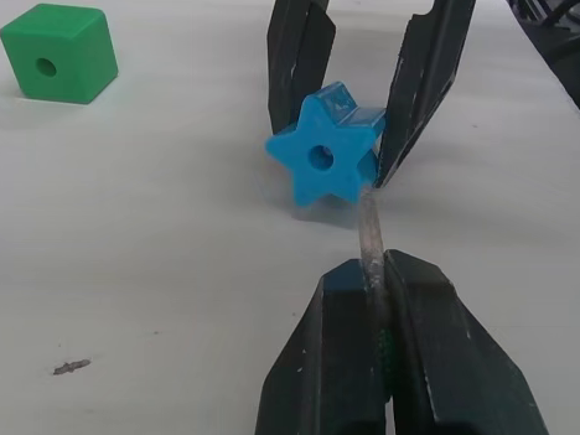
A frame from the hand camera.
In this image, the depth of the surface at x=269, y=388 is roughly 67 mm.
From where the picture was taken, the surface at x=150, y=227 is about 146 mm away.
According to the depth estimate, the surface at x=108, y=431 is 101 mm from the camera.
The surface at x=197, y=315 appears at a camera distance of 122 mm.
